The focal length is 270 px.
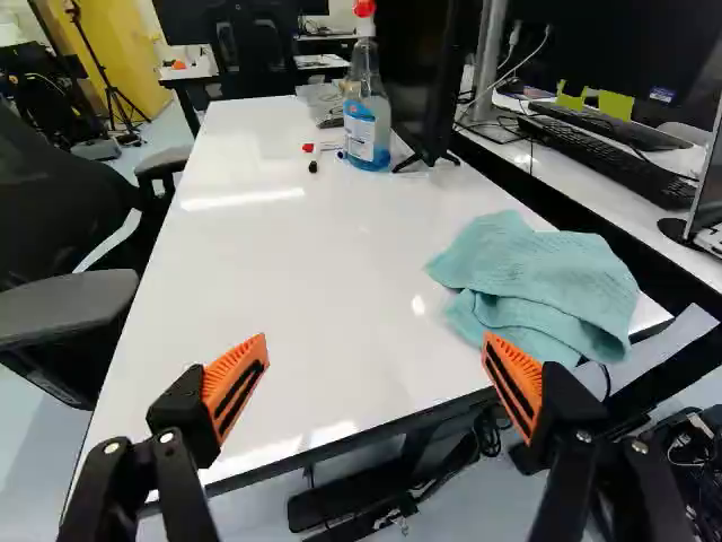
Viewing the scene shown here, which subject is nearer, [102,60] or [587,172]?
[587,172]

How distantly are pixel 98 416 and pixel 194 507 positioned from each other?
230 millimetres

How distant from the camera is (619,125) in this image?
734 millimetres

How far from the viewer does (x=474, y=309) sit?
0.948 feet

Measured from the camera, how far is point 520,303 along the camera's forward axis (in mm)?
271

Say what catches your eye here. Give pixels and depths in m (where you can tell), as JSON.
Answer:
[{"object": "white table", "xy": [270, 282], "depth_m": 0.339}, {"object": "small blue sticker", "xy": [663, 94]}, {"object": "spray bottle", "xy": [382, 101], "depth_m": 0.500}, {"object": "white label", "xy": [361, 137], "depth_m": 0.531}, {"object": "green towel", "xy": [542, 282], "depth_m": 0.280}, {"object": "monitor", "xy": [608, 46], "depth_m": 0.462}]

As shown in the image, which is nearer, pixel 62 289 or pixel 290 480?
pixel 62 289

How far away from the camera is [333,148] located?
655 millimetres

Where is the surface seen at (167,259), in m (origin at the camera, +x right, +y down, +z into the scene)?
(-0.281, -0.031, 0.369)

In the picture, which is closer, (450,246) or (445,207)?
(450,246)

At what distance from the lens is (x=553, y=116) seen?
82.4 cm

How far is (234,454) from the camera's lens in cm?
20.6

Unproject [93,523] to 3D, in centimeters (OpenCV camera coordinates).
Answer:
(-8.4, 7.3, 7.6)

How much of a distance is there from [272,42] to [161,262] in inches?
45.21

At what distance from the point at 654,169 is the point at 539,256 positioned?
475mm

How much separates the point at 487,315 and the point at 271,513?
2.909 feet

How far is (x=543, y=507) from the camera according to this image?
82 mm

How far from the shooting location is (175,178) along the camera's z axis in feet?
2.500
